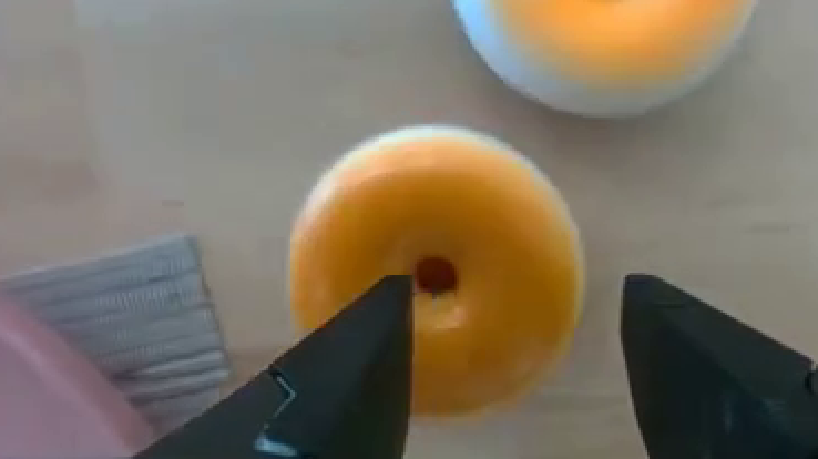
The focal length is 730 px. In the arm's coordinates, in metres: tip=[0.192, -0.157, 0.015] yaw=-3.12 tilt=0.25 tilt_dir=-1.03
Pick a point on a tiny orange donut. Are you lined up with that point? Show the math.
Tiny orange donut: at (435, 267)
Going straight down, the gripper lands at: (533, 304)
Offset right in the picture ≈ -0.016 m
Offset up in the picture ≈ 0.005 m
Picture right, in the arm's axes = (cos(yaw), sin(yaw)) = (cos(-3.12), sin(-3.12)) = (-1.000, -0.022)
Picture up, in the arm's axes = (-sin(yaw), cos(yaw)) = (0.022, -1.000)
Move = offset right · picture right + offset up · picture up = -0.016 · (-1.000, -0.022) + 0.005 · (0.022, -1.000) = (0.016, -0.005) m
Goal = tip + move = (0.192, -0.157) + (0.016, -0.005) = (0.208, -0.162) m
Distance to move = √(0.016² + (-0.005)²) = 0.017 m
Lined up (within 0.02 m)? 0.017 < 0.02, so yes
